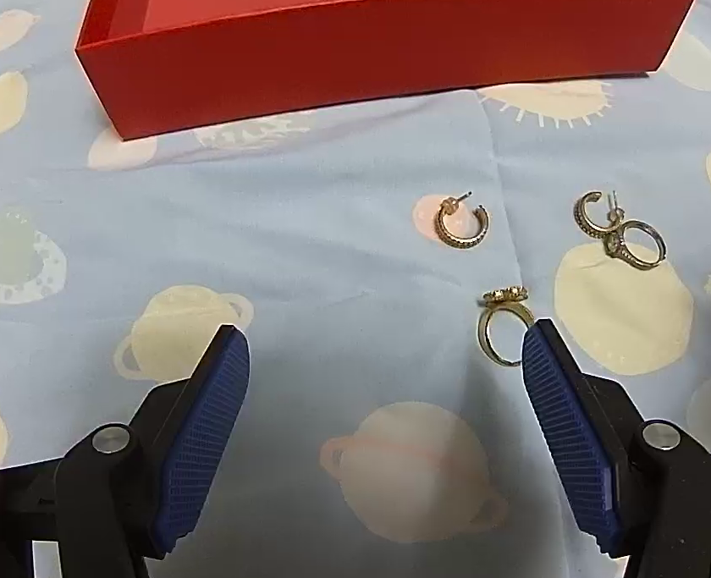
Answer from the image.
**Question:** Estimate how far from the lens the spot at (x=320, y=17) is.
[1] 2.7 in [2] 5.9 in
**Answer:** [2]

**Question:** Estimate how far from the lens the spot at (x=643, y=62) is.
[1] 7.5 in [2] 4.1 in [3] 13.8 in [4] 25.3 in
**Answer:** [1]

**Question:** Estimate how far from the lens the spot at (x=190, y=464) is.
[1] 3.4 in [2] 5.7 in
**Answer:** [1]

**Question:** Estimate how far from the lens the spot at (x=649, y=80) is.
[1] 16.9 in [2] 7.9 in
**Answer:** [2]

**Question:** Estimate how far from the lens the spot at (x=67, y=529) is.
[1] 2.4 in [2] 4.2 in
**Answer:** [1]

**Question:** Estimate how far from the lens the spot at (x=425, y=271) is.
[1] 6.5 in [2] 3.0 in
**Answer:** [1]

